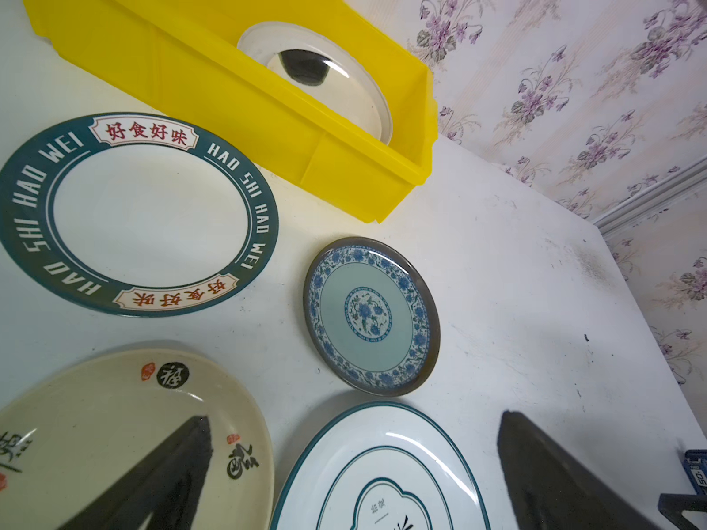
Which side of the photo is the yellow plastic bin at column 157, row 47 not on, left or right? right
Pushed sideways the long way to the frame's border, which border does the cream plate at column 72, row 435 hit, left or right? right
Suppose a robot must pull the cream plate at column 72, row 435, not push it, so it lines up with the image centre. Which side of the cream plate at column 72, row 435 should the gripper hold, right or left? right
